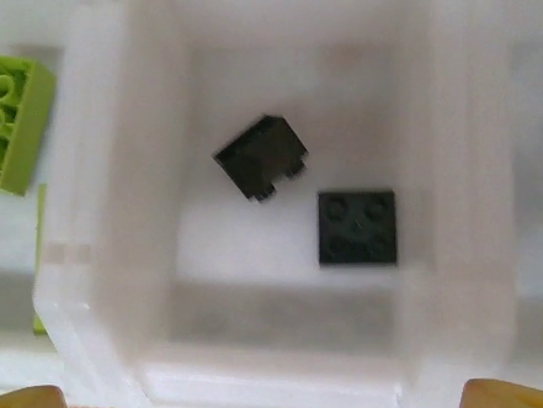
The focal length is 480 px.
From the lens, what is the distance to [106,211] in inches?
5.96

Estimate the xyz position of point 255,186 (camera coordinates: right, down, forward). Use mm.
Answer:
(-7, -7, 200)

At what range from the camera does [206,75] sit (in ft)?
0.78

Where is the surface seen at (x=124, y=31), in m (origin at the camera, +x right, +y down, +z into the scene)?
(-0.050, -0.058, 0.163)

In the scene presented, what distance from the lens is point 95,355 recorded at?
159mm

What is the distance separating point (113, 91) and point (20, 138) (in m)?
0.09

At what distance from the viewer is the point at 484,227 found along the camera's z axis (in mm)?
137

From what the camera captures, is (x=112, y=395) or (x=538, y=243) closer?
(x=112, y=395)

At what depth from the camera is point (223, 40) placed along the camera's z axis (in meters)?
0.23

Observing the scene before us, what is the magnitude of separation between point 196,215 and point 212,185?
1.6 centimetres

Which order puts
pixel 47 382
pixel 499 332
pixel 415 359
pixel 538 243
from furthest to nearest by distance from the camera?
1. pixel 538 243
2. pixel 47 382
3. pixel 415 359
4. pixel 499 332

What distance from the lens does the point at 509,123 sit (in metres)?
0.14

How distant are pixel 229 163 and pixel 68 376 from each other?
10.2cm

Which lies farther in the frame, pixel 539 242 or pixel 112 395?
pixel 539 242

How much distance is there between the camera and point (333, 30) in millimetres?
222

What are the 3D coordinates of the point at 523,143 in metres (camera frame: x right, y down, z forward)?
(0.112, -0.027, 0.217)

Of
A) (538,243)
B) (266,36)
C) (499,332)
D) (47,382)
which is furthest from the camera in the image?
(266,36)

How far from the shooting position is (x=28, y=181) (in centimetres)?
23.7

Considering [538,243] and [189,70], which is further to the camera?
[189,70]

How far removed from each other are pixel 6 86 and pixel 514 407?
246mm

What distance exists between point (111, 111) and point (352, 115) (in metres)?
0.12

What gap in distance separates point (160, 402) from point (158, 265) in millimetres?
54

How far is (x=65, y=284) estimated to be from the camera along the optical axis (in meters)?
0.15
